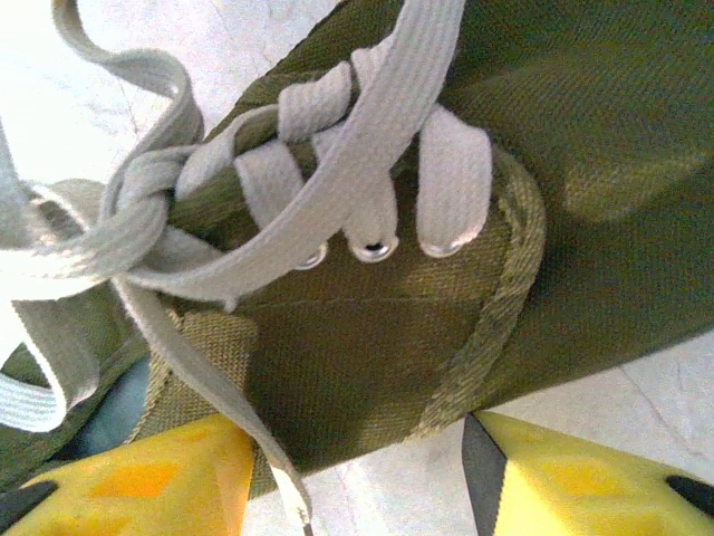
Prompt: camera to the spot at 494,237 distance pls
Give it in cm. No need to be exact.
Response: About 7 centimetres

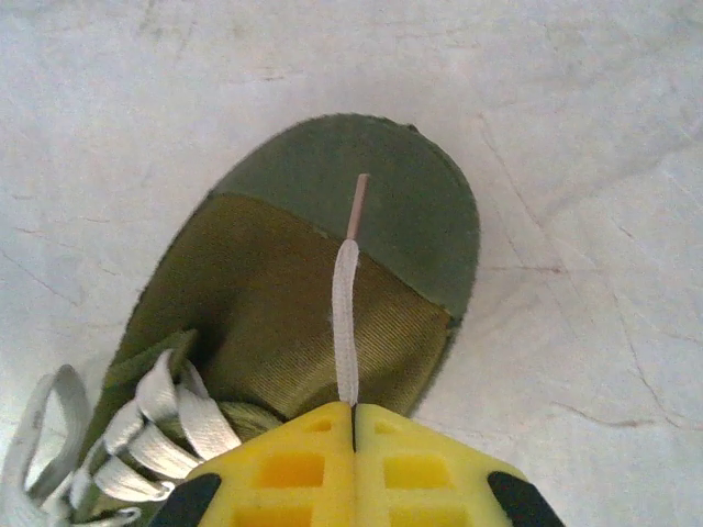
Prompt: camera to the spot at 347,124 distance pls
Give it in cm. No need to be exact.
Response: About 13 centimetres

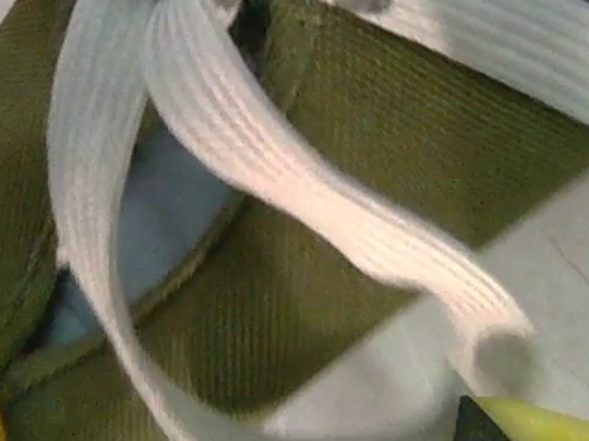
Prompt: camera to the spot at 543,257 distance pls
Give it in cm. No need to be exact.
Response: About 13 centimetres

